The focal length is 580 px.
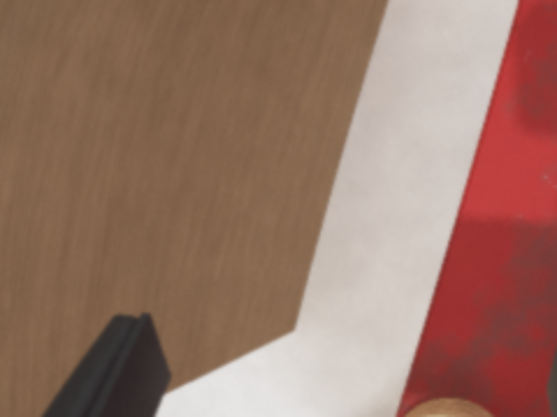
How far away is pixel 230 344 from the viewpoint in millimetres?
906

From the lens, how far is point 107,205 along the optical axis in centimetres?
55.4

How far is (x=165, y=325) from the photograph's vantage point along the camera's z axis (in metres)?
0.710

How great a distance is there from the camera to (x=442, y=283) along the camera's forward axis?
0.702 feet

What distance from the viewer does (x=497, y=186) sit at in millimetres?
206

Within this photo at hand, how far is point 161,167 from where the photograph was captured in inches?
24.40

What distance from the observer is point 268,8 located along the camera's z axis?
716 millimetres

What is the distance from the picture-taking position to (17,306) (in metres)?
0.469

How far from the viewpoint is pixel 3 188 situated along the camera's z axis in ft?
1.404
